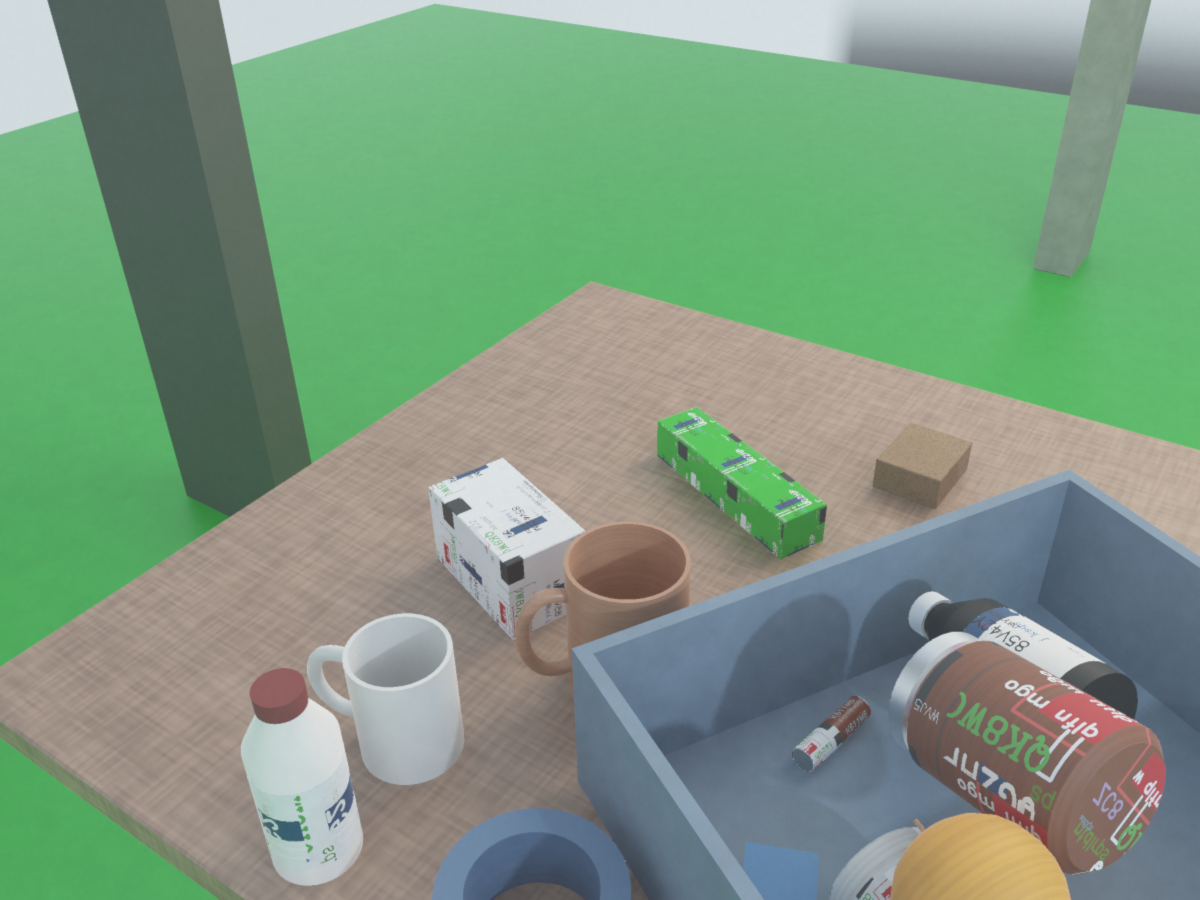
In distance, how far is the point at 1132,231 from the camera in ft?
11.262

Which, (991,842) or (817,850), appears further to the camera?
(817,850)

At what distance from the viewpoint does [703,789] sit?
722mm

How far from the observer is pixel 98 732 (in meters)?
0.777

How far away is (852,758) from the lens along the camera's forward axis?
741 mm

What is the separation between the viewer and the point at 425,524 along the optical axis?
3.170 feet

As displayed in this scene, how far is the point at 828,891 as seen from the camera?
659 mm

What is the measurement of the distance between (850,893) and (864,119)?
4.189 metres

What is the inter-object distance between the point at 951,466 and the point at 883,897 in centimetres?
47.4

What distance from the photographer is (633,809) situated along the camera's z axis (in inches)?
25.20

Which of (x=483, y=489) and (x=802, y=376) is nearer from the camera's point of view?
(x=483, y=489)

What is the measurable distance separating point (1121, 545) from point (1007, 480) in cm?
23.5

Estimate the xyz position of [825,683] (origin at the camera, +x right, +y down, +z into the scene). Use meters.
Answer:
(0.160, 0.166, 0.789)

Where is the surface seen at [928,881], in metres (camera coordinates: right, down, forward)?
(0.148, 0.195, 0.503)

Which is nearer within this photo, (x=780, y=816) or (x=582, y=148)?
(x=780, y=816)

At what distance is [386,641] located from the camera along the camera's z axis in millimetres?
748

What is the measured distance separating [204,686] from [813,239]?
9.524 ft
